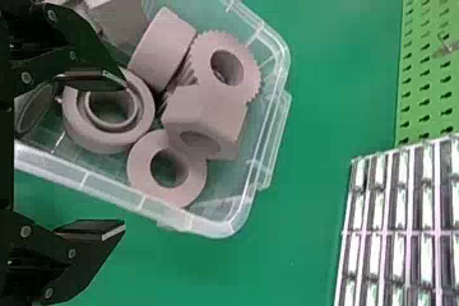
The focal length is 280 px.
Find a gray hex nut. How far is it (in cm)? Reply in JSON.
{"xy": [203, 119], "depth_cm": 27.7}
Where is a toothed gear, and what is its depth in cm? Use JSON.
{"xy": [219, 64], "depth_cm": 39.0}
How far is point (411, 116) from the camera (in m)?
0.719
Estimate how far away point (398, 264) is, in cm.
42.6
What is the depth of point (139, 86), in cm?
33.8
